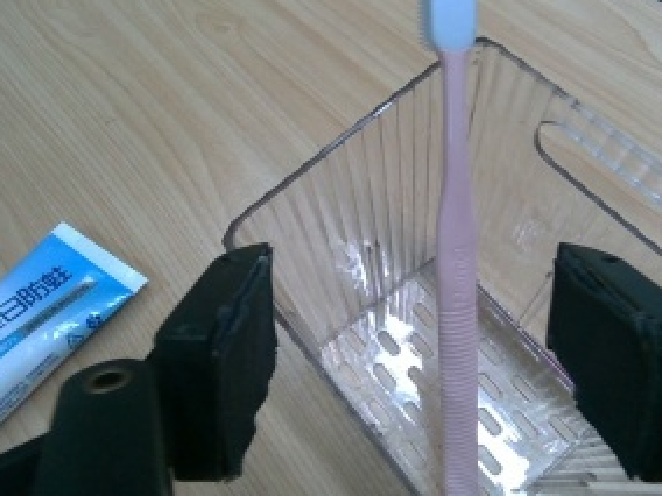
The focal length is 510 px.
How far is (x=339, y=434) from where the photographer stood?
0.202 meters

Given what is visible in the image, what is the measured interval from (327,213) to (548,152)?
6.5cm

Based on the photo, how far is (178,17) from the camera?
33.2 cm

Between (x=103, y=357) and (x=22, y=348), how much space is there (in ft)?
0.102

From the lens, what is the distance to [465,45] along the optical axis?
114mm

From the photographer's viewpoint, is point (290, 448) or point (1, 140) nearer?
point (290, 448)

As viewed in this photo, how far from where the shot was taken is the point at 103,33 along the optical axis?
33.3 cm

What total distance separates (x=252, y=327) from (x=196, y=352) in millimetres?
16

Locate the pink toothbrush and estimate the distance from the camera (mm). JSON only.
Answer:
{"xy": [458, 310], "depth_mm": 143}

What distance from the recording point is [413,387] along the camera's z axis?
0.206 m

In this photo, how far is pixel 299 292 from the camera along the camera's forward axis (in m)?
0.169

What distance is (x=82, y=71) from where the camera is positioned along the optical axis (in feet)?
1.049

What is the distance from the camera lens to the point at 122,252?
25.6 cm

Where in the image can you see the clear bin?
[623, 192]

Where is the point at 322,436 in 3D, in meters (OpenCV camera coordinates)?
(-0.003, 0.076, 0.203)

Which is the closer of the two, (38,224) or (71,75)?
(38,224)

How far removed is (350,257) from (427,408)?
74 mm

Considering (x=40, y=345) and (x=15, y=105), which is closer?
(x=40, y=345)

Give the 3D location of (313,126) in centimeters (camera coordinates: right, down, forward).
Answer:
(-0.9, -6.6, 27.7)
